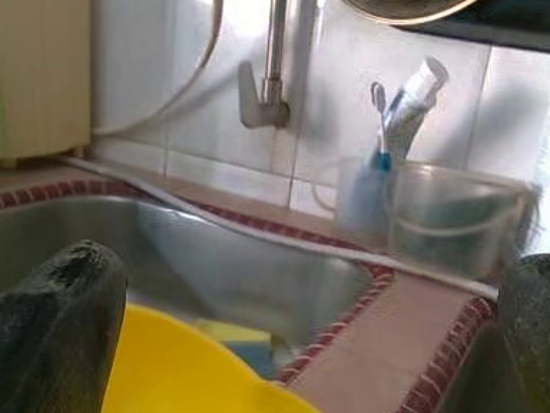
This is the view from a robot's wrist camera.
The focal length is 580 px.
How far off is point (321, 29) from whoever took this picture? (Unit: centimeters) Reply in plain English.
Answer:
The photo places point (321, 29) at a depth of 64 cm.
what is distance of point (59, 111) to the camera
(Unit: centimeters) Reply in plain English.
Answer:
Point (59, 111) has a depth from the camera of 75 cm.
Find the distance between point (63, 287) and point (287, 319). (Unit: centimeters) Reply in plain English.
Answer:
The estimated distance from point (287, 319) to point (63, 287) is 56 cm.
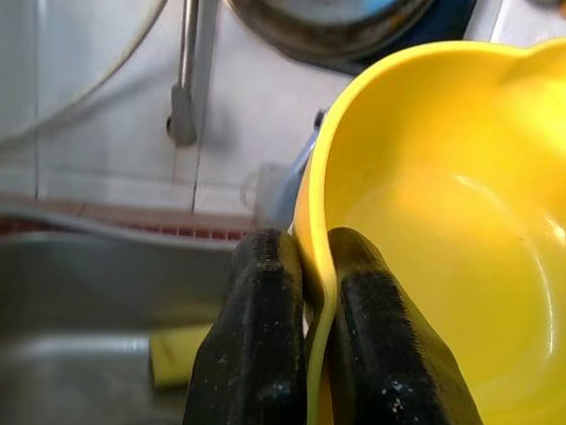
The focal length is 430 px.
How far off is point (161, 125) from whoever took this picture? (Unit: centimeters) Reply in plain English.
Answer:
The photo places point (161, 125) at a depth of 53 cm.
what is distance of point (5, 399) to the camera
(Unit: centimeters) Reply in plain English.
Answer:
Point (5, 399) has a depth from the camera of 41 cm.
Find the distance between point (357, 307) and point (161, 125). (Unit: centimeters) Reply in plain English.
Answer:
The estimated distance from point (161, 125) to point (357, 307) is 50 cm.
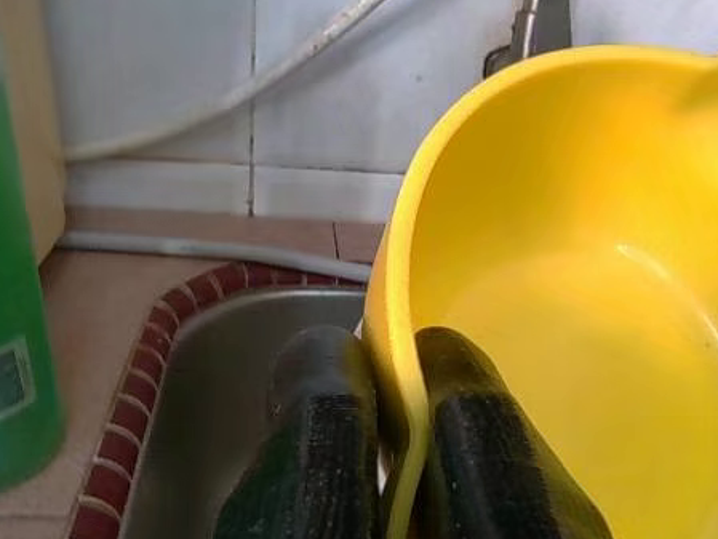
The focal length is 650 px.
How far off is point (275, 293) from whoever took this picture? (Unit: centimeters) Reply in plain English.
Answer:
The photo places point (275, 293) at a depth of 38 cm.
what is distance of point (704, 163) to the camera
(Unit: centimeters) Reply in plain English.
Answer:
Point (704, 163) has a depth from the camera of 15 cm.
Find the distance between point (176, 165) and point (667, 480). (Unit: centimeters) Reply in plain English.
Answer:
The estimated distance from point (667, 480) to point (176, 165) is 36 cm.
